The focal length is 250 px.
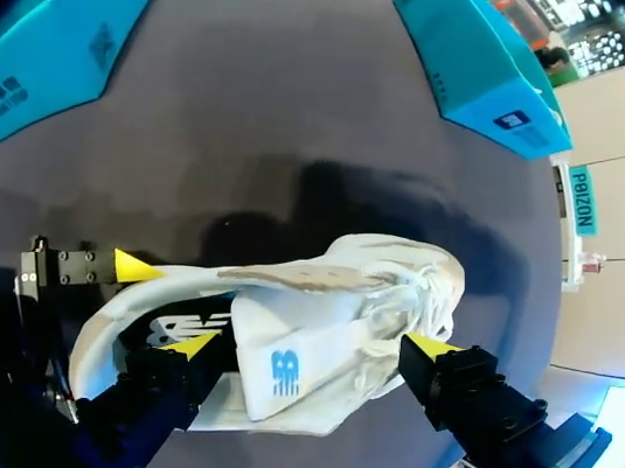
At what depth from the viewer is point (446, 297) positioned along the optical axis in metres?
0.139

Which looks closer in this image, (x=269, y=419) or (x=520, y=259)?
(x=269, y=419)

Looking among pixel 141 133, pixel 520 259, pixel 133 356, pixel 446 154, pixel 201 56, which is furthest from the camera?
pixel 520 259

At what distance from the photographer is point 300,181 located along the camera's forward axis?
0.679 ft

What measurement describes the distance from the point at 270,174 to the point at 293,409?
170 mm

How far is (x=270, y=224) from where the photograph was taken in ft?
0.642

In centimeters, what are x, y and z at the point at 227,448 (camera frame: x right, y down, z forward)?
(-8.4, 20.7, 15.9)

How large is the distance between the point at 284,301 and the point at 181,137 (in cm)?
17.0

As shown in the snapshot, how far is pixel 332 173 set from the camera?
8.56 inches

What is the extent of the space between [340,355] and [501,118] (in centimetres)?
37.7

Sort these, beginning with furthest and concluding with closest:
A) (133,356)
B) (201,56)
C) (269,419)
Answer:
1. (201,56)
2. (269,419)
3. (133,356)

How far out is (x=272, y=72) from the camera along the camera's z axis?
0.206m

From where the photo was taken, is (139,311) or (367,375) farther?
(367,375)

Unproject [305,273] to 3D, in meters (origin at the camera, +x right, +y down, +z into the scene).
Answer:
(-0.003, 0.015, 0.091)

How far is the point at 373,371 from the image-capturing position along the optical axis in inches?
4.43

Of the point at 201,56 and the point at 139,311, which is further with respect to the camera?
the point at 201,56

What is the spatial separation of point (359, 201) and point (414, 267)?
0.336 ft

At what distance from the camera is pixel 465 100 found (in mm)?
234

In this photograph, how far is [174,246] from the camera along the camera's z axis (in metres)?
0.169

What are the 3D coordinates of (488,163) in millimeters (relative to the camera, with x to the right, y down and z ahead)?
(287, -119, 315)

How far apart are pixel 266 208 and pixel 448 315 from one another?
0.520 feet

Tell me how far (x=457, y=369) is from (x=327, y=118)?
0.226 meters

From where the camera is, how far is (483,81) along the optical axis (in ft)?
0.651
